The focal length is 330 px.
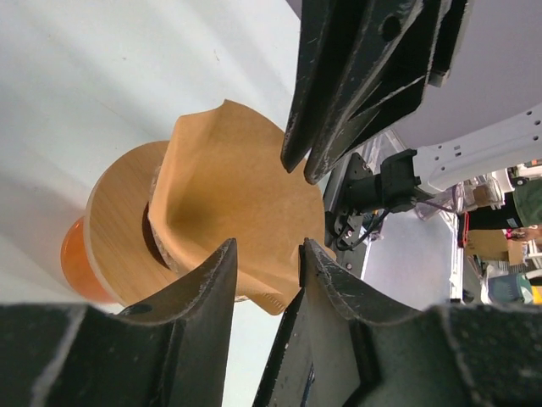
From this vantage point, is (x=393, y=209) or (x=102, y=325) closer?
(x=102, y=325)

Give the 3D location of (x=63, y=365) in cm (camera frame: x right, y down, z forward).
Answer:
(-2.1, 1.6, 3.3)

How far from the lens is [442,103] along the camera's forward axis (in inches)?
29.62

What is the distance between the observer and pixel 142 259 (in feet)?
0.638

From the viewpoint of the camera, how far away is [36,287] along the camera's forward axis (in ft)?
0.885

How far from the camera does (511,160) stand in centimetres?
42.3

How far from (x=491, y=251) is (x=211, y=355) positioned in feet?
13.135

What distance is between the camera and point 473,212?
195.0 cm

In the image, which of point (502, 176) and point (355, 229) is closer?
point (355, 229)

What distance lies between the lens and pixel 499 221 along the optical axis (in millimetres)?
1900

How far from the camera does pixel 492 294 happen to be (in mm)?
3703

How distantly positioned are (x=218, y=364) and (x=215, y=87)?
0.419 metres

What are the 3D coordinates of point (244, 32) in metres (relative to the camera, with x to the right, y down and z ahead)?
(-0.047, -0.275, 0.523)

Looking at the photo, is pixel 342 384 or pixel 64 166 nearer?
pixel 342 384

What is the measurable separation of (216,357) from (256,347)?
34.0 centimetres

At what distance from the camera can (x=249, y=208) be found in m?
0.216

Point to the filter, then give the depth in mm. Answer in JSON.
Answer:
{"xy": [237, 186], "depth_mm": 214}

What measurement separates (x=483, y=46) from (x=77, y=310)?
2.643ft
